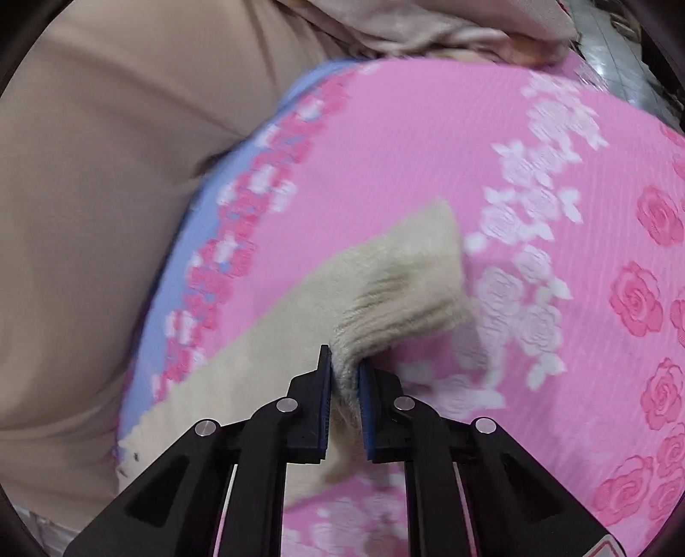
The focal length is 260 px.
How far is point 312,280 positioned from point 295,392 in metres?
0.080

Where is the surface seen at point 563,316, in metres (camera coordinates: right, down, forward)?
(0.096, 0.012, 0.084)

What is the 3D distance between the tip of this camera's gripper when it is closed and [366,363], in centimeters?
3.2

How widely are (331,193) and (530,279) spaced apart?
136 mm

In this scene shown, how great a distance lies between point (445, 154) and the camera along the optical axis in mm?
134

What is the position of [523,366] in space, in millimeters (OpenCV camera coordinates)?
(77, 33, 89)

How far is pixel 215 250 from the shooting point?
0.253 meters

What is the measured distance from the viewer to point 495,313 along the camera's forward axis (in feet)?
0.333

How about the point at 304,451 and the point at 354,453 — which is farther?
the point at 354,453

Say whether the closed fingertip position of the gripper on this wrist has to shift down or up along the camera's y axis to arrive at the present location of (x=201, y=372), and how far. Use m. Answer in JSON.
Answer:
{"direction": "down", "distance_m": 0.037}

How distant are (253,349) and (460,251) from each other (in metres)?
0.139

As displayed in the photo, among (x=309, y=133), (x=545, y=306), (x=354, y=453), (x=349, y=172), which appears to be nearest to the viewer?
(x=545, y=306)

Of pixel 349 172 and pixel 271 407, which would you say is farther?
pixel 349 172

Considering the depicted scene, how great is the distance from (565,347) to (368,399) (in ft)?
0.286

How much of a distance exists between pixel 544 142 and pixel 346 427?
188 mm

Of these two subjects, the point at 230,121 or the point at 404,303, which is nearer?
the point at 404,303

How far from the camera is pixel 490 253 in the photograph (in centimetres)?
10.8

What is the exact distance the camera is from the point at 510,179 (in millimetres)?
110

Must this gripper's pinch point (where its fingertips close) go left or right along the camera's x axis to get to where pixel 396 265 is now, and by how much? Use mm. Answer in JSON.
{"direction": "right", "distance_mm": 25}

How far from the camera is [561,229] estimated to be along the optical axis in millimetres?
93

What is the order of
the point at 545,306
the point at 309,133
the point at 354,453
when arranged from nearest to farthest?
the point at 545,306, the point at 354,453, the point at 309,133

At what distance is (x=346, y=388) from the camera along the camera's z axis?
0.332 feet

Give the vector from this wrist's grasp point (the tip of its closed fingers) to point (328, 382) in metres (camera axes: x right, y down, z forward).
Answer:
(-0.005, -0.002, -0.037)

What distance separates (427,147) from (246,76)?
317 millimetres

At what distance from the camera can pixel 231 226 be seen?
0.248 m

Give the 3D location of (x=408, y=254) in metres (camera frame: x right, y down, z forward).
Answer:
(0.032, -0.016, 0.122)

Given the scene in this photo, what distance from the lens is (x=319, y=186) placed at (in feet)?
0.616
